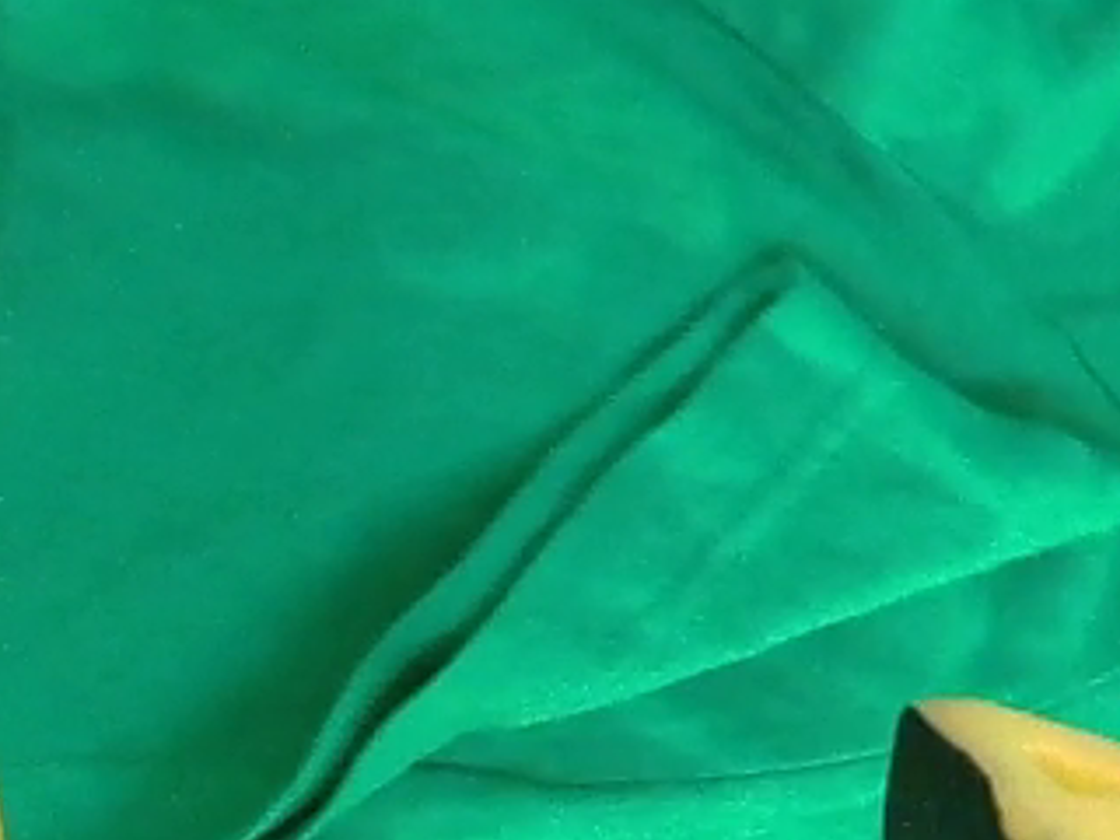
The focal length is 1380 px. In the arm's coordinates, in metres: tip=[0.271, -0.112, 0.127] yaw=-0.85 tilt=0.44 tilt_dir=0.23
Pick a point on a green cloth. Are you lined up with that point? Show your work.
Green cloth: at (526, 257)
Spot straight below the gripper: (285, 464)
Gap right in the image ≈ 0.036 m
Gap up in the image ≈ 0.029 m
Image right, in the arm's axes = (cos(yaw), sin(yaw)) = (cos(-0.85), sin(-0.85)) = (0.660, -0.751)
Image up, in the arm's axes = (-sin(yaw), cos(yaw)) = (0.751, 0.660)
Move = gap right × image right + gap up × image up = 0.036 × (0.660, -0.751) + 0.029 × (0.751, 0.660) = (0.046, -0.008) m
Goal = tip + move = (0.271, -0.112) + (0.046, -0.008) = (0.317, -0.120) m
Length of the move = √(0.046² + (-0.008)²) = 0.047 m
Lined up (within 0.02 m)? 0.047 ≥ 0.02, so no
